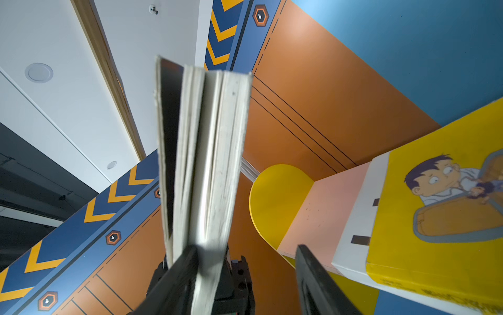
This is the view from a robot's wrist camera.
(1) If the end effector travels 5.3 cm straight along where it's pointed, does it stop short of the white book @ [359, 218]?
a) No b) Yes
Solution: b
(2) Lateral shift needed to align the end effector with the white book @ [359, 218]?
a) left 14.5 cm b) right 14.5 cm
Solution: b
